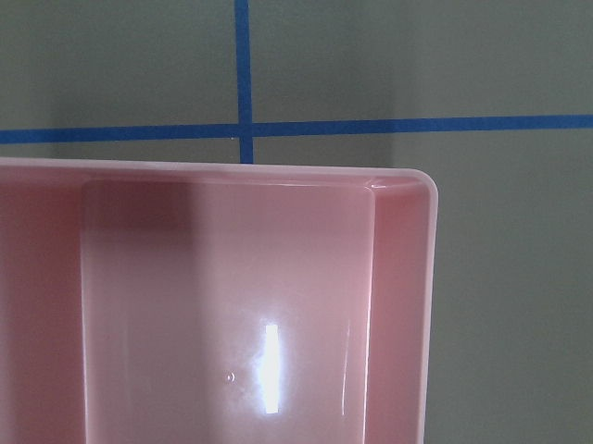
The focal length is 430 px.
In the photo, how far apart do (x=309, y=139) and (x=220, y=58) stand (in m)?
0.088

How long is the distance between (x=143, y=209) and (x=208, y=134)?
0.075 metres

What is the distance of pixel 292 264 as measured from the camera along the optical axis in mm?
330

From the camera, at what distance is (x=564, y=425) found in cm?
35.4

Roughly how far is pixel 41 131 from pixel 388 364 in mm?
304

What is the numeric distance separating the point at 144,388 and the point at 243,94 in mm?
240

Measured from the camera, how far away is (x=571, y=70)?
32.5cm

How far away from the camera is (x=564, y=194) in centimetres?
33.5

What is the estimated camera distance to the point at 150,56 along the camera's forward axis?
1.031 ft

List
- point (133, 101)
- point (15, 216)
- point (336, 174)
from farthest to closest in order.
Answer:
point (133, 101) > point (15, 216) > point (336, 174)

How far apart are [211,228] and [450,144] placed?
19.4 cm

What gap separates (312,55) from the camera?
1.043 feet

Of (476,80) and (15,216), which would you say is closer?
(15,216)

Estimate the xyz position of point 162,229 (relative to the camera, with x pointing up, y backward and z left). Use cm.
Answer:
(-0.7, -32.4, 10.2)

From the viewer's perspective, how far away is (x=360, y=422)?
1.134 feet

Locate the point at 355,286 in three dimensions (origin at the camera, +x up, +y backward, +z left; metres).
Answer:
(-0.051, -0.333, -0.045)

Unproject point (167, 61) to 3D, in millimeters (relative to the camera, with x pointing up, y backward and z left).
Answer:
(117, -315, 96)

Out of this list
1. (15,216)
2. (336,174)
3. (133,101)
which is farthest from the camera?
(133,101)

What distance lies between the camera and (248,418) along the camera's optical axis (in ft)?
1.119

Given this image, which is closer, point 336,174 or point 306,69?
point 336,174

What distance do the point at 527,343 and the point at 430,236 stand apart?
0.614 feet

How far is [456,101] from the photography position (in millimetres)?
325

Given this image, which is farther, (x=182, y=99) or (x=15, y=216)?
(x=182, y=99)
